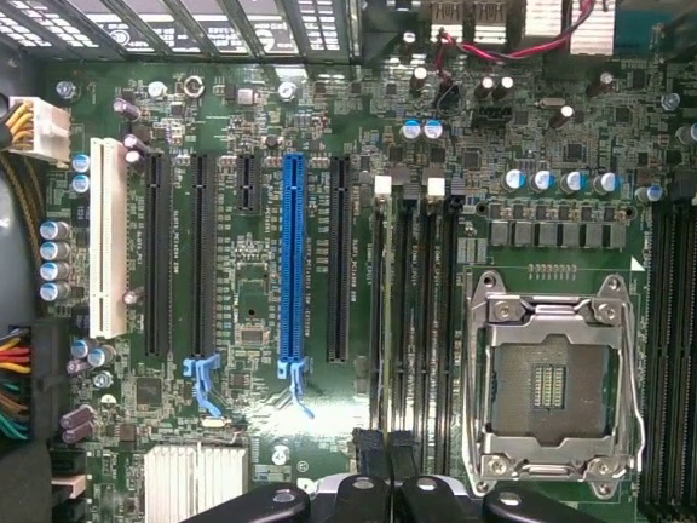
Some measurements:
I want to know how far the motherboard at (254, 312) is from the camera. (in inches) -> 8.6 in
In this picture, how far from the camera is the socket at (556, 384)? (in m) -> 0.211 m
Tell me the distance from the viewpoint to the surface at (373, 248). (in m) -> 0.215 m
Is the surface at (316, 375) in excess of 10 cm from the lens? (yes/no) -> yes
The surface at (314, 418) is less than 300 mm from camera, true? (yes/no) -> yes
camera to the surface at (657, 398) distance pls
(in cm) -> 20.9 cm
